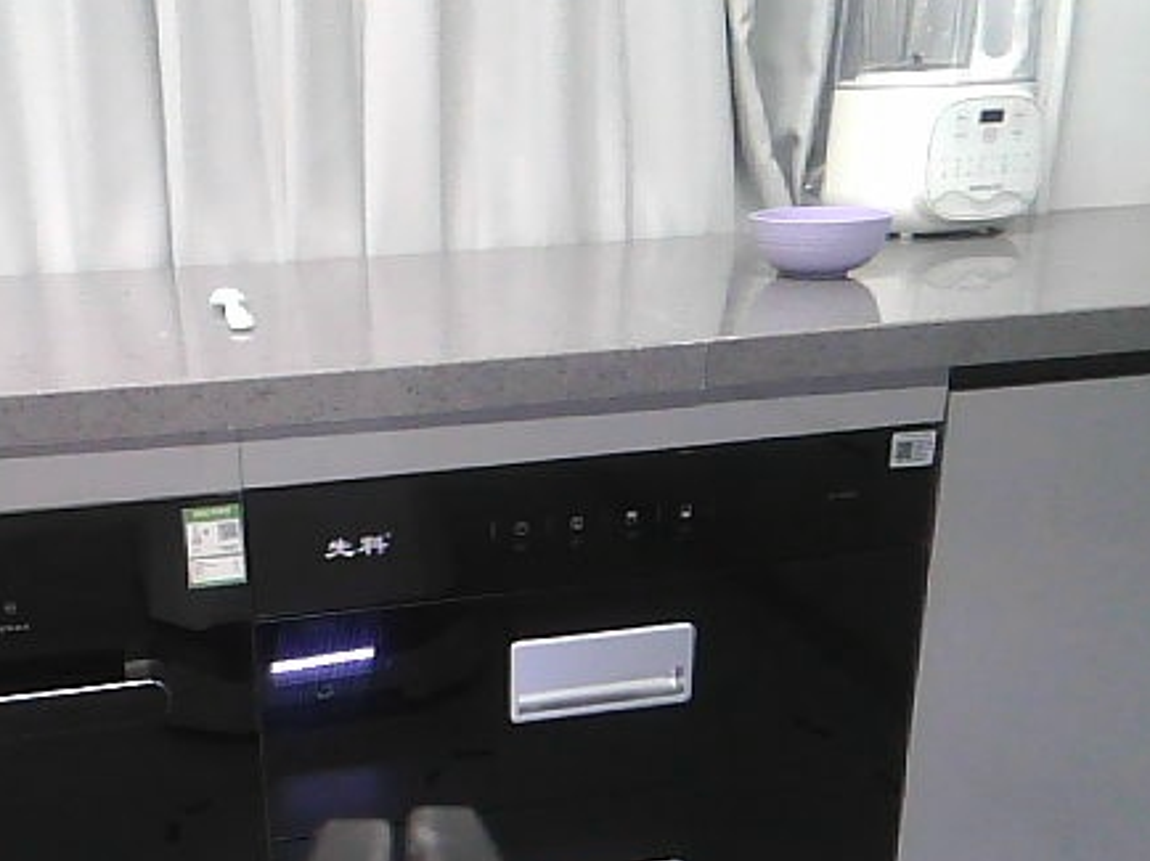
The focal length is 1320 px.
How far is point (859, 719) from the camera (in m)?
1.204
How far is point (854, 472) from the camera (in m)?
1.112
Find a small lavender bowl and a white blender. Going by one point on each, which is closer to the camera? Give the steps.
Small lavender bowl: at (817, 242), depth: about 124.2 cm
White blender: at (934, 144), depth: about 146.0 cm
Depths: 124.2 < 146.0
Answer: small lavender bowl
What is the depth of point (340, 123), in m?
1.545
